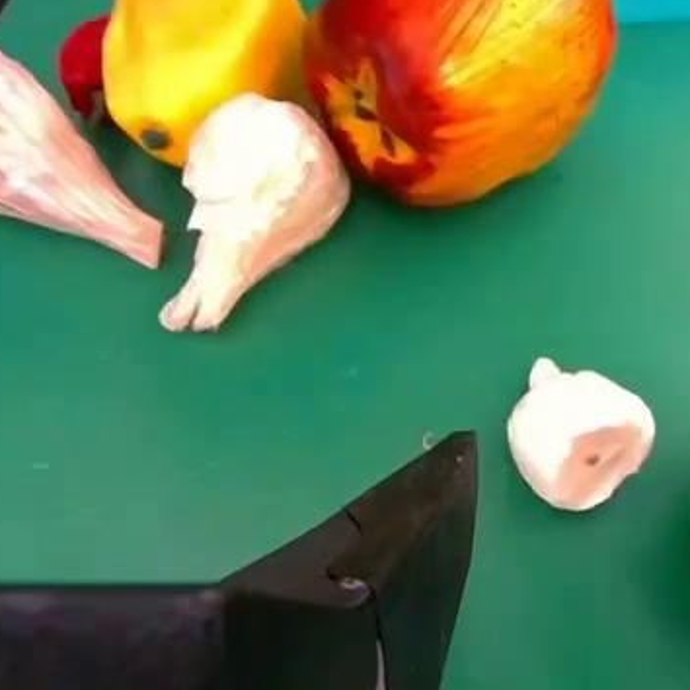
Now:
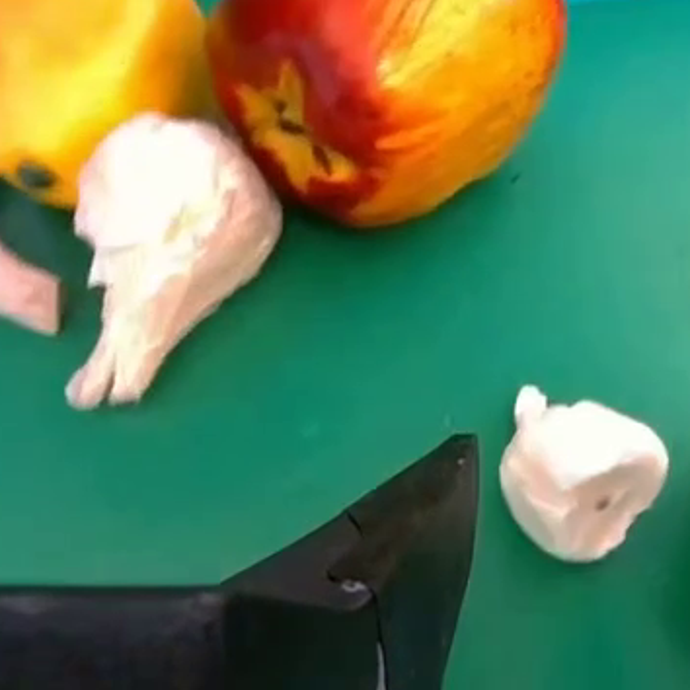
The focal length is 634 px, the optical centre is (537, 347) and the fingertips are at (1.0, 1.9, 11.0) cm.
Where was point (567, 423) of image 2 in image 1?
[570, 387]
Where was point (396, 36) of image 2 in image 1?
[459, 43]
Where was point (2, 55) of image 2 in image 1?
[143, 36]
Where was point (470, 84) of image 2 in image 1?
[522, 88]
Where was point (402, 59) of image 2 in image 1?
[463, 63]
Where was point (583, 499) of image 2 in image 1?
[575, 453]
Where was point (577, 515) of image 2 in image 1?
[569, 466]
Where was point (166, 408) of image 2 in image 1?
[237, 339]
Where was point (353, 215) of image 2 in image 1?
[410, 193]
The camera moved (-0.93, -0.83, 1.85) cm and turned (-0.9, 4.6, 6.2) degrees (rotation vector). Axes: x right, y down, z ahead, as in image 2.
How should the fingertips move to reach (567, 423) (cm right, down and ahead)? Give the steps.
Same point in image 1: (570, 387)
Lens distortion: small
Corrected for the turn = (570, 387) rotated by (0.9, -4.6, -6.2) degrees = (523, 376)
Disparity in y = 376 − 423 = -47 px
Pixels from centre = 376 − 347 = 29 px
Depth = (focal length × move down − pixels from centre × move ahead) ÷ disparity = (634 × (-0.83) − 29 × 1.85) ÷ (-47) = (-526.22 − 53.65) ÷ (-47) = -579.87 ÷ (-47) = 12.3 cm
Right of the camera = (x − centre x) × depth ÷ focal length = (567 − 537) × 12.3 ÷ 634 = 0.6 cm
Down from the camera = (y − centre y) × depth ÷ focal length = (423 − 347) × 12.3 ÷ 634 = 1.5 cm
From the fingertips = (right, down, depth) − fingertips = (0.6, 1.5, 12.3) − (1.0, 1.9, 11.0) = (-0.4, -0.4, 1.3) cm
Would the fingertips close on that exact spot? maybe
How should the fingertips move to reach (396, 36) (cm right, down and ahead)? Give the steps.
Same point in image 1: (459, 43)
Lens distortion: small
Corrected for the turn = (459, 43) rotated by (0.9, -4.6, -6.2) degrees = (372, 39)
Disparity in x = 372 − 396 = -24 px
Pixels from centre = 372 − 537 = -165 px
Depth = (focal length × move right − pixels from centre × move ahead) ÷ disparity = (634 × (-0.93) − (-165) × 1.85) ÷ (-24) = (-589.62 − (-305.25)) ÷ (-24) = -284.37 ÷ (-24) = 11.8 cm
Right of the camera = (x − centre x) × depth ÷ focal length = (396 − 537) × 11.8 ÷ 634 = -2.6 cm
Down from the camera = (y − centre y) × depth ÷ focal length = (36 − 347) × 11.8 ÷ 634 = -5.8 cm
From the fingertips = (right, down, depth) − fingertips = (-2.6, -5.8, 11.8) − (1.0, 1.9, 11.0) = (-3.6, -7.7, 0.8) cm
Would the fingertips close on that exact spot? no
